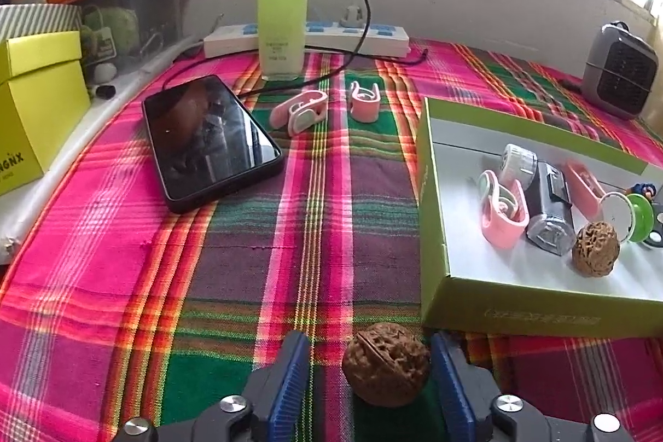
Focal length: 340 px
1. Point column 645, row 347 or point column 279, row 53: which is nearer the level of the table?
point column 645, row 347
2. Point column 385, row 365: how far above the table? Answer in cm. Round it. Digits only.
2
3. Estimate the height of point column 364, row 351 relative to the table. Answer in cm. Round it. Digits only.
2
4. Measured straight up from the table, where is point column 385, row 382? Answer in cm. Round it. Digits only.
2
